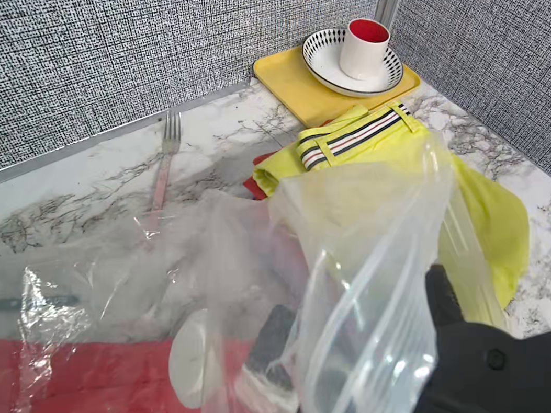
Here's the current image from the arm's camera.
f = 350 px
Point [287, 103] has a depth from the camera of 610 mm.
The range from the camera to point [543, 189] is 564 mm.
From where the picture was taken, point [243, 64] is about 653 mm away.
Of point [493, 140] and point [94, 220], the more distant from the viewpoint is point [493, 140].
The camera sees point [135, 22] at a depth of 506 mm.
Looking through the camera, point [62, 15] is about 452 mm away.
